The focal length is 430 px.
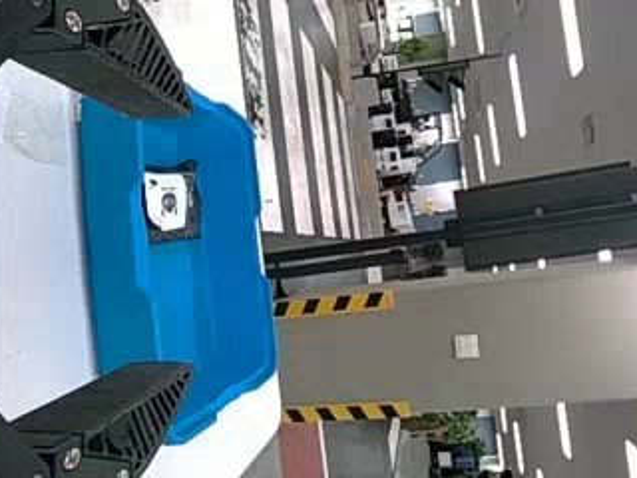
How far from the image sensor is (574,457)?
5179 millimetres

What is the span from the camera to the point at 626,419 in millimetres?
3759

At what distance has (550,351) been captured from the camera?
2256mm

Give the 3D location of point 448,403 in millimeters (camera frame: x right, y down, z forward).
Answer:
(741, 932, 2397)

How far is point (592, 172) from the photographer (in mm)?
1653

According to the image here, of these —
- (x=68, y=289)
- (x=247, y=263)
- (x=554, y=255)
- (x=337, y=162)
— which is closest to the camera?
(x=68, y=289)

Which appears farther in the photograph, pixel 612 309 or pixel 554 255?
pixel 612 309

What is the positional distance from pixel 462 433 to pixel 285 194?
6794mm

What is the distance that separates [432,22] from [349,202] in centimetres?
429.8

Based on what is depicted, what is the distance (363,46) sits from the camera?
8090 mm

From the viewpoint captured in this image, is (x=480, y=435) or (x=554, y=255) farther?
(x=480, y=435)

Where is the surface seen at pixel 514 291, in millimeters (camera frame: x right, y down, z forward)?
(1082, 291, 2304)

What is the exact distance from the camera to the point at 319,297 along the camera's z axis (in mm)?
2599

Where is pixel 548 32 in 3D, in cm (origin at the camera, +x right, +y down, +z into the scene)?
(266.5, -239.4, 477.5)

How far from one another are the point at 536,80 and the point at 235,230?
5.958 metres

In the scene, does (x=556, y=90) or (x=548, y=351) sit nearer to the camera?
(x=548, y=351)

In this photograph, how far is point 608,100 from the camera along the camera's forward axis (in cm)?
357.4

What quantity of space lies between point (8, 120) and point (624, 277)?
8.572ft

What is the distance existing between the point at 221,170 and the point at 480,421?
8729 millimetres

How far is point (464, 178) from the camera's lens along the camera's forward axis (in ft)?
26.283

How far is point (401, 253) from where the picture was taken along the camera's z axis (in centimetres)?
251.4

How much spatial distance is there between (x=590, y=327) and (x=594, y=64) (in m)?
2.817

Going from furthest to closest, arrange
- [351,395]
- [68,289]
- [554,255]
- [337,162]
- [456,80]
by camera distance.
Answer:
[456,80], [337,162], [351,395], [554,255], [68,289]
